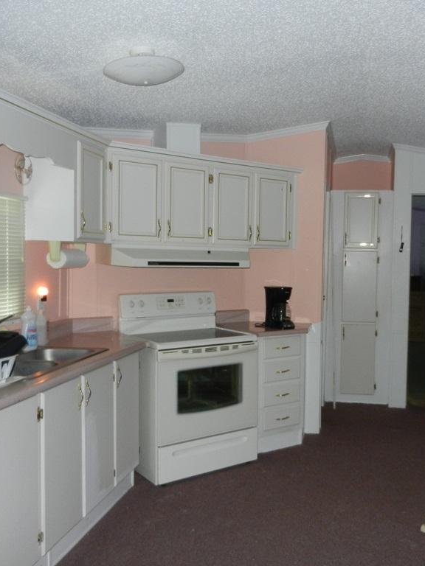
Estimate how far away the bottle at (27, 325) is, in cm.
316.3
